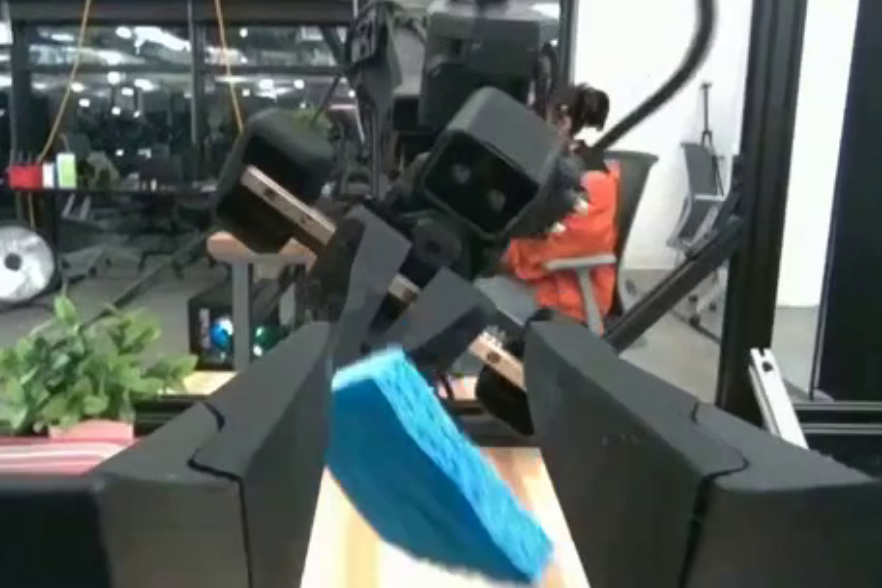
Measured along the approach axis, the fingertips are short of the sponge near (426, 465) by 2.4 centimeters.
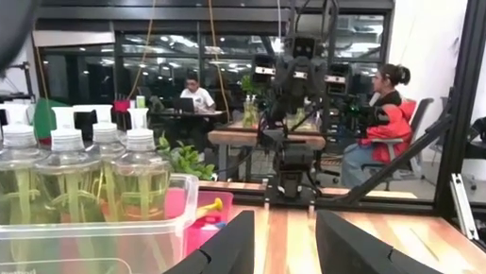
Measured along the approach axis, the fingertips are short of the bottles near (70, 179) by 17.2 centimeters.
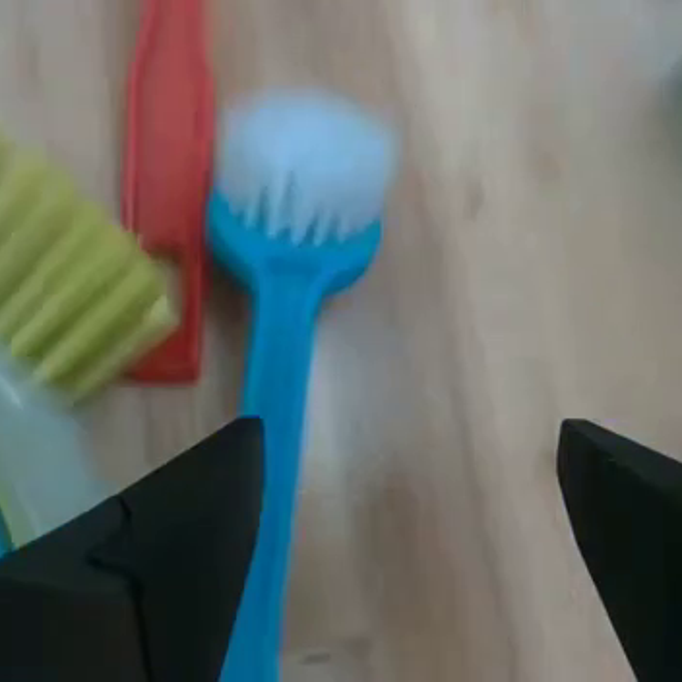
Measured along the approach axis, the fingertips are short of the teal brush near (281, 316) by 4.7 centimeters.
